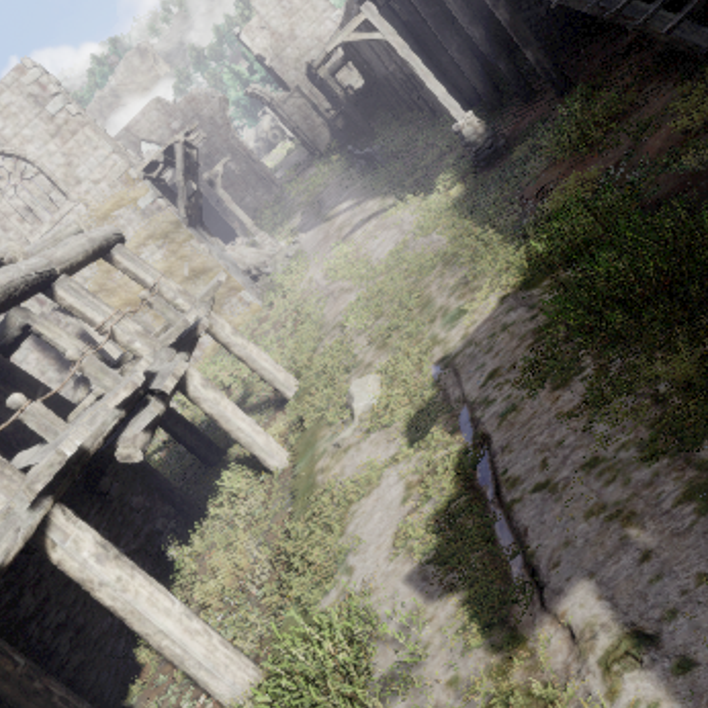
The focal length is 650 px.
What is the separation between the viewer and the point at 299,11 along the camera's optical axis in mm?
41469

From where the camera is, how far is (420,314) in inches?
427

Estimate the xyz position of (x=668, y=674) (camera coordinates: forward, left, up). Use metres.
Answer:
(3.69, -1.54, -1.55)

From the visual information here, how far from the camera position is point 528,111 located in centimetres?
1651

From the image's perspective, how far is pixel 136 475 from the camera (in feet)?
37.3

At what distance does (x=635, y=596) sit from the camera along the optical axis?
4143 millimetres

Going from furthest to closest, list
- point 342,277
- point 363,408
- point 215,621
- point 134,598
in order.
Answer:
point 342,277, point 363,408, point 215,621, point 134,598

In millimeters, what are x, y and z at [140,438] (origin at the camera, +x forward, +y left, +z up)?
(8135, 2652, -994)

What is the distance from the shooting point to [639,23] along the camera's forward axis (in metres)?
10.4

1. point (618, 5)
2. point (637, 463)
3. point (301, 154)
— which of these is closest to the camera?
point (637, 463)

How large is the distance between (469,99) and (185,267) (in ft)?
37.1

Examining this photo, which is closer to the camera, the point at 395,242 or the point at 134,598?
the point at 134,598

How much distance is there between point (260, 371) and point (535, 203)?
593 cm

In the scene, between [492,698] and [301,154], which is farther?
[301,154]

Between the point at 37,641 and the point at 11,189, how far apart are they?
22366mm

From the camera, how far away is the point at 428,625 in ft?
17.2

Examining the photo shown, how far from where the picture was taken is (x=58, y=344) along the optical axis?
12680 millimetres

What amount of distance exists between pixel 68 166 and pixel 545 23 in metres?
15.5

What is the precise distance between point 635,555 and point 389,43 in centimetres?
1343

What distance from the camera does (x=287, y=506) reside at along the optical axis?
9572 mm

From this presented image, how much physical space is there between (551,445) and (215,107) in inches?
1677

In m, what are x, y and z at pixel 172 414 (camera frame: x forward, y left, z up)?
(13.61, 3.77, -1.16)

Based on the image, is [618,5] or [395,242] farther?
[395,242]
